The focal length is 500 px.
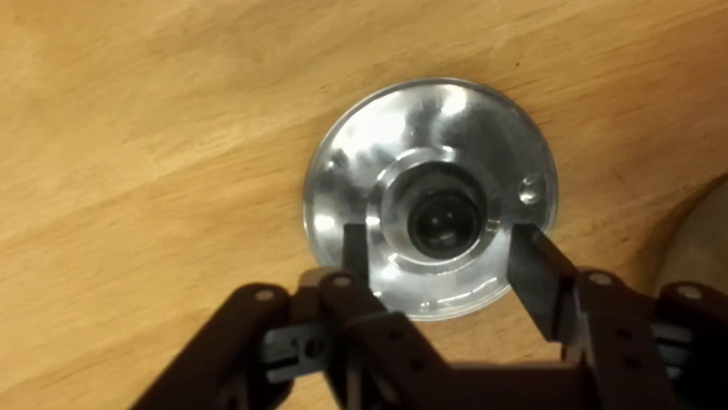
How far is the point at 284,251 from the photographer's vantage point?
0.652 feet

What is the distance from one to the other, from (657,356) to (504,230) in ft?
0.32

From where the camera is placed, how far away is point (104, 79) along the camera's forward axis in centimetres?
17.7

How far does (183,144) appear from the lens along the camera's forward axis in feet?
0.61

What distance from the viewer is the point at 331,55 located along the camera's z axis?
0.18 m

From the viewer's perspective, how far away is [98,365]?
0.699ft

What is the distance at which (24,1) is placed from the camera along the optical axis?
16.8 cm

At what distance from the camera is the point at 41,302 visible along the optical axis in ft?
0.67

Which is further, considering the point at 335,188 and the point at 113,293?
the point at 113,293

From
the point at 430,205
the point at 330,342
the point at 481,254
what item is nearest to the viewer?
the point at 330,342

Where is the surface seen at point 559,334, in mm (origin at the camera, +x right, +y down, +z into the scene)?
(53, 35, 136)

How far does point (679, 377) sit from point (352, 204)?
10.8 cm

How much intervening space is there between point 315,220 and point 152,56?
0.08 metres

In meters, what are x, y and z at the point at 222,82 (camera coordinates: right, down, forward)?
(-0.051, -0.045, 0.178)

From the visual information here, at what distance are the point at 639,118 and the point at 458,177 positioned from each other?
7.6cm

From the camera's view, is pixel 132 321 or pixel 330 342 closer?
pixel 330 342

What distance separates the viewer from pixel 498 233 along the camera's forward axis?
185 millimetres

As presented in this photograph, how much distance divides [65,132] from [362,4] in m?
0.12

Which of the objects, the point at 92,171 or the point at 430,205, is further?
the point at 92,171

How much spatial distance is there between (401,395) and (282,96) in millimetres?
128

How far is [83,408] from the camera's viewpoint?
220 mm

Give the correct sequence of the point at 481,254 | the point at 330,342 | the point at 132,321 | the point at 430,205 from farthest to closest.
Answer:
the point at 132,321
the point at 481,254
the point at 430,205
the point at 330,342

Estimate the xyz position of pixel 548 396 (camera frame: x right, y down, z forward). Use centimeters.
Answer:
(3.3, 3.4, 8.9)
